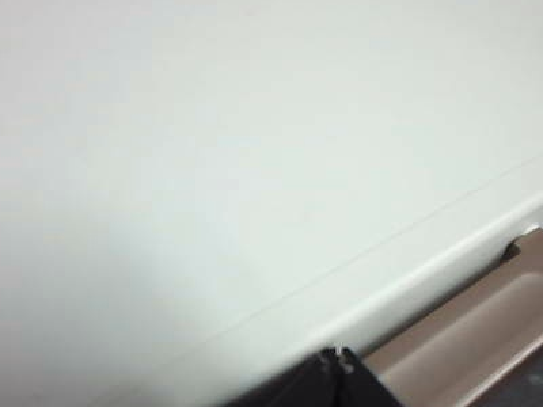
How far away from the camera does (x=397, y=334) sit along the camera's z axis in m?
0.163

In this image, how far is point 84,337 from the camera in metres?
0.137

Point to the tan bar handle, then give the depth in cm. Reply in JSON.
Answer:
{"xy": [502, 326], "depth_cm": 15.4}

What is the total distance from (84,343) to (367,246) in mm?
70

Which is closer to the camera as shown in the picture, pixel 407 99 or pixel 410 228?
pixel 410 228

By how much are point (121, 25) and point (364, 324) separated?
14.4 cm

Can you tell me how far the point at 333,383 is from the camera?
11.0 cm

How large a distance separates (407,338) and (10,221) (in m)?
0.103

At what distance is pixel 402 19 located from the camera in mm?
241

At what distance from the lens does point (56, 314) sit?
0.463 ft

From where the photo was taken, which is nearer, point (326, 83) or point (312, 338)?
point (312, 338)

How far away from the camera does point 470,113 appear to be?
200 mm

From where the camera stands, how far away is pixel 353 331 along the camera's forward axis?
145 millimetres

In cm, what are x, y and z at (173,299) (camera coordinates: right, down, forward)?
(-2.3, 2.2, 14.4)

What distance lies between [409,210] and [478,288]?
0.029m

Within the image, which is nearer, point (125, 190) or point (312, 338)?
point (312, 338)

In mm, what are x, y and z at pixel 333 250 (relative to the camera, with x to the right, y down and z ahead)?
(16, 12, 156)

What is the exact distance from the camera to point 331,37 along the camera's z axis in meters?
0.229
